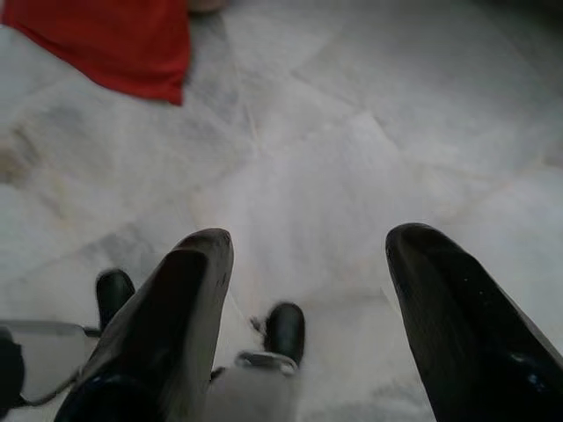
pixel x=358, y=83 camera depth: 26 in
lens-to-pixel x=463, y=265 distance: 3 in
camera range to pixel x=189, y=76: 27 in
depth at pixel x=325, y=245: 25 in
